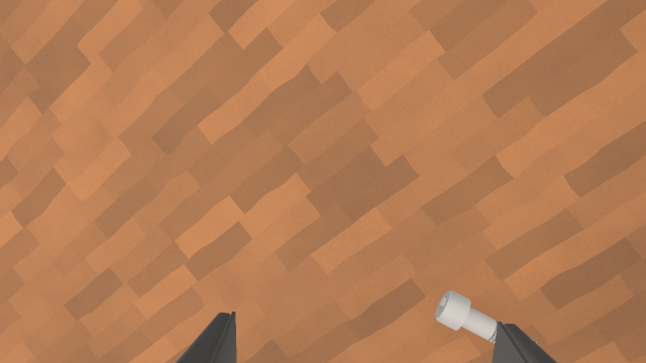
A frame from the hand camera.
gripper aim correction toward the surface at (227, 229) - left by 5.1 cm and up by 0.1 cm
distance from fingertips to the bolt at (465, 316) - 6.2 cm
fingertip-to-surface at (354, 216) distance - 6.7 cm
